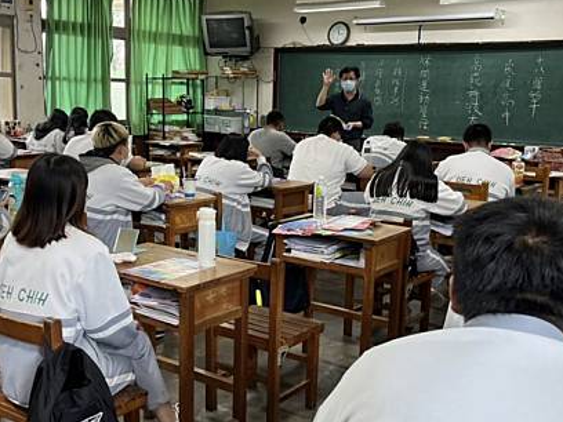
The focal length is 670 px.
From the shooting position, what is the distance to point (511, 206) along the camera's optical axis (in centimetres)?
114

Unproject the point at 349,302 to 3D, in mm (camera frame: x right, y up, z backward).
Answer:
(411, -554, -4074)

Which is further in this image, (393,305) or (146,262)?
(393,305)

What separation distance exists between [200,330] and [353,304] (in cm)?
210

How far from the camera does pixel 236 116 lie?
34.5 feet

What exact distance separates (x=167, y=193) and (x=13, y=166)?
2.97 meters

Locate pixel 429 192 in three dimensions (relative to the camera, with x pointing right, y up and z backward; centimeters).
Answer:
(85, 11, -388)

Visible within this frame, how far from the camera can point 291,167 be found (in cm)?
557

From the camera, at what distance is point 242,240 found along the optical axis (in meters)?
4.79

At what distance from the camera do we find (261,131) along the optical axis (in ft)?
21.2

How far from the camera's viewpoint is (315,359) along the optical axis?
9.99 ft

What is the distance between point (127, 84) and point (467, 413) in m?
9.98

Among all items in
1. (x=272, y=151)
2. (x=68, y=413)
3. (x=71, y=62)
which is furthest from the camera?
(x=71, y=62)

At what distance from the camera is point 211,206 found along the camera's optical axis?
4.48 metres

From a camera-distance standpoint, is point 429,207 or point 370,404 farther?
point 429,207

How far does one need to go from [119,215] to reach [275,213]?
154 centimetres

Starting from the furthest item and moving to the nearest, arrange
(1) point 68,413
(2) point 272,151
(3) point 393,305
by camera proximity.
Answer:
1. (2) point 272,151
2. (3) point 393,305
3. (1) point 68,413

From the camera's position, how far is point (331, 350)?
3.86 metres

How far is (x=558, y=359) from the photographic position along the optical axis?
91 cm

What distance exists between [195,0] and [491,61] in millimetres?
5032

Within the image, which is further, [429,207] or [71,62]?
[71,62]

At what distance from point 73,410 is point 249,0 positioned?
9.80 metres

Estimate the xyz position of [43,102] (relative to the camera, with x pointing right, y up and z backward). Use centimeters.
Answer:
(-322, 147, -901)
